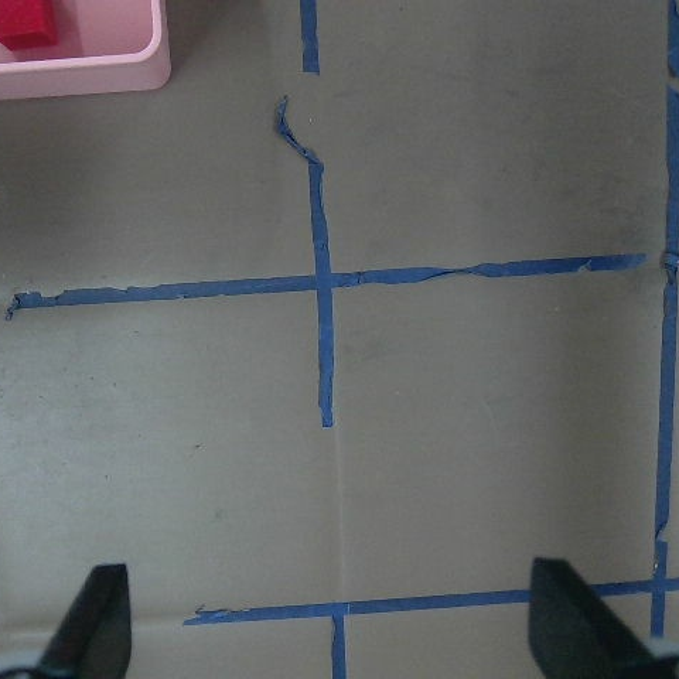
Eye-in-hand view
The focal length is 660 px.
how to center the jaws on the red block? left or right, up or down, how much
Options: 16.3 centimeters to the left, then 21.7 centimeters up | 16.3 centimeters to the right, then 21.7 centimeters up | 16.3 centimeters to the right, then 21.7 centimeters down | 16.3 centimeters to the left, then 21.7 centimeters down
16.3 centimeters to the left, then 21.7 centimeters up
